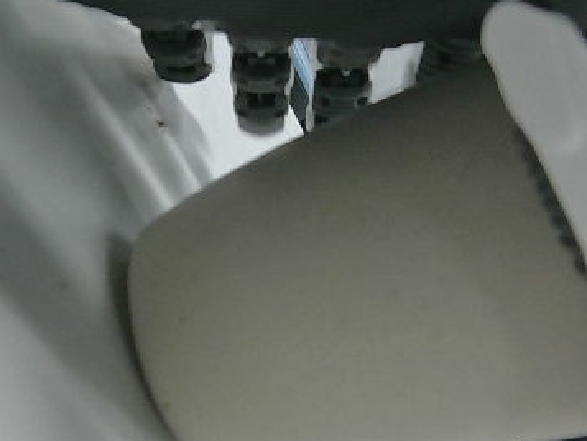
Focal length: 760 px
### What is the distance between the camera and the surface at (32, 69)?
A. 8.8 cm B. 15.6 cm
B

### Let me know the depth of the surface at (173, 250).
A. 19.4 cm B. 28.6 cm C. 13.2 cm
C

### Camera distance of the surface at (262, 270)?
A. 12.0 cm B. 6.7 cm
A

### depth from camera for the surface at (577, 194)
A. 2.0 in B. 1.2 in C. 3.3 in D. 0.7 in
C

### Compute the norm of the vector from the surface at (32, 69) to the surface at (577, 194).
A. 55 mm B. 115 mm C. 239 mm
B

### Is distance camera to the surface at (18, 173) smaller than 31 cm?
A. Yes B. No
A

